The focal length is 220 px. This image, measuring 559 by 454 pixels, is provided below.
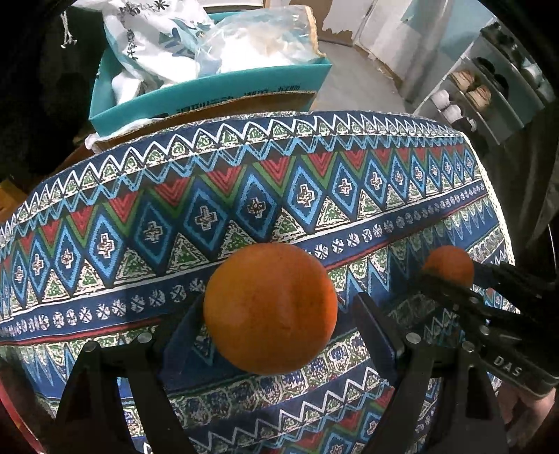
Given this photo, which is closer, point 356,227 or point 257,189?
point 257,189

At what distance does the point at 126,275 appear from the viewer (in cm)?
11.0

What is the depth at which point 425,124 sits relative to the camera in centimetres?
20.1

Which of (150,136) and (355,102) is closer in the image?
(150,136)

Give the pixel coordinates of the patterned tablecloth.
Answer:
(245, 196)

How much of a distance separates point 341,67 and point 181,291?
132.2 centimetres

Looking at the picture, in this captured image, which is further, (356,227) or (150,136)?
(356,227)

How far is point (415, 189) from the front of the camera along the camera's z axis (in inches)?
7.36

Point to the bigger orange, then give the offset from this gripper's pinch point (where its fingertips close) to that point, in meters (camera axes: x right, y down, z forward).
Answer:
(271, 307), offset (-0.002, -0.007, -0.051)

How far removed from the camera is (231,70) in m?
0.222

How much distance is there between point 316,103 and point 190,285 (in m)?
0.847

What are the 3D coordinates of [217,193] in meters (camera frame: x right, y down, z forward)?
(-0.040, -0.028, 0.134)

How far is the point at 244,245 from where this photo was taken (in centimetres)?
13.8

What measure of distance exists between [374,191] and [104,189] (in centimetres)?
21.1

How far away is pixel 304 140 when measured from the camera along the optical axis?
0.147m

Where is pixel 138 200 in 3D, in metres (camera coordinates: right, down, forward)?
(-0.091, -0.023, 0.118)

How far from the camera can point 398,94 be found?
94.8cm

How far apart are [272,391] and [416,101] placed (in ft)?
4.734

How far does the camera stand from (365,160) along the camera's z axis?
6.61 inches
